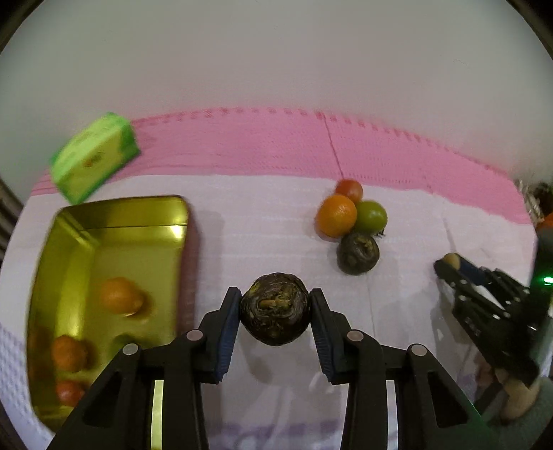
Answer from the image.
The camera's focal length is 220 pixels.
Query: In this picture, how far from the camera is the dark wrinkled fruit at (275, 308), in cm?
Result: Approximately 9.9 centimetres.
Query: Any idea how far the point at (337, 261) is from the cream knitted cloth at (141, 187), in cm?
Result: Not in the image.
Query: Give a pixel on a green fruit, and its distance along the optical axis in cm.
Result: (371, 217), 19.2 centimetres
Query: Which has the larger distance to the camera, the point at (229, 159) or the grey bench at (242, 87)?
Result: Not in the image.
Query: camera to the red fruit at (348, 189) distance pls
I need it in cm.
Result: Approximately 21.2 centimetres.
